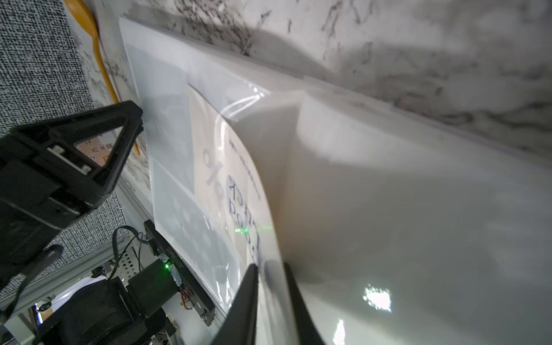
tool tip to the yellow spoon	0.307 metres
